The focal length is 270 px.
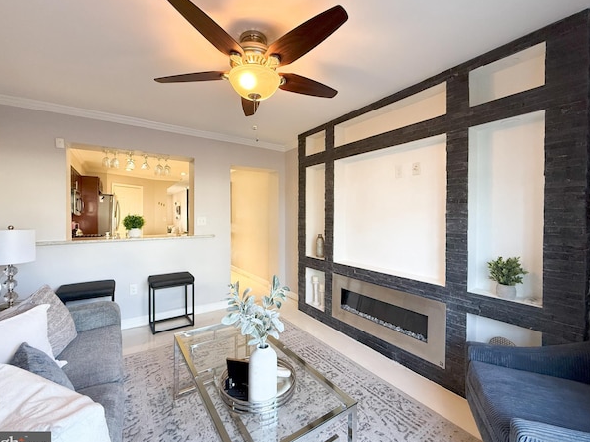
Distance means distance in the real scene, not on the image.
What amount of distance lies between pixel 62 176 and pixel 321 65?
2912 mm

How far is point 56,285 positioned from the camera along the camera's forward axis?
2832 mm

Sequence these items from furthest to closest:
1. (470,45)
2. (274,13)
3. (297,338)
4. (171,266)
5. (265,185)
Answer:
(265,185)
(171,266)
(297,338)
(470,45)
(274,13)

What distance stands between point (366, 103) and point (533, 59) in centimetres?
128

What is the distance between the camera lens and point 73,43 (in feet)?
5.76

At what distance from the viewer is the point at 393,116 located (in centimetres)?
278

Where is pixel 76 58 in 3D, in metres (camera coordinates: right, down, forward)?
(-1.59, -1.19, 1.92)

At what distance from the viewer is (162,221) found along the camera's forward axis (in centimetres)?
714

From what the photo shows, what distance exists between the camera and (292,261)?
14.2ft

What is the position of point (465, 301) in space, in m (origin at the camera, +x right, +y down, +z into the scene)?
(1.29, 0.61, 2.04)

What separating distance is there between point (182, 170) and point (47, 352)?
4.39m

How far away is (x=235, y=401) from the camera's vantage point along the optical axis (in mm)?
1354

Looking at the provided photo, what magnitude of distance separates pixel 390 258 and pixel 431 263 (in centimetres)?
44

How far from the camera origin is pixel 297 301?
412 cm

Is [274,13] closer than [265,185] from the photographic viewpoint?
Yes

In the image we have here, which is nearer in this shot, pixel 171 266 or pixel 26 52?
pixel 26 52

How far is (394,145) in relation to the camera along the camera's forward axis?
258 centimetres

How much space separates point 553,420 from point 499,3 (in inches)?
81.7

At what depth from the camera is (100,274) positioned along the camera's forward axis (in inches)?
121

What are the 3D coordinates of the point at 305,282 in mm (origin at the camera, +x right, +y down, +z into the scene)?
(147, 853, 3738)

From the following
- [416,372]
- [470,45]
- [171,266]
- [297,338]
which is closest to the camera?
[470,45]

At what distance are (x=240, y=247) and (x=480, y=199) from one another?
4718 millimetres

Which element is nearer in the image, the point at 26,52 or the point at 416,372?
the point at 26,52
